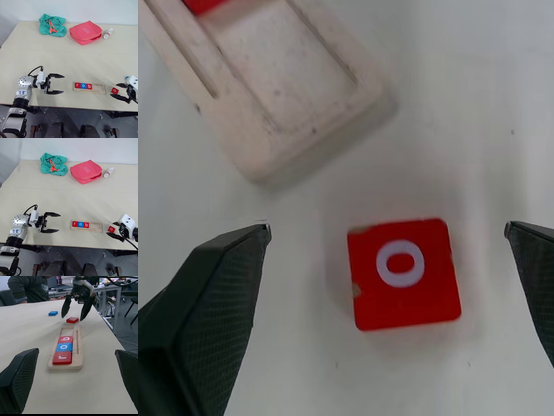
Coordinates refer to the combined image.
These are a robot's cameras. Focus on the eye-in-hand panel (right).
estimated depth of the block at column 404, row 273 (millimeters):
108
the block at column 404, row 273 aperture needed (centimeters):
3
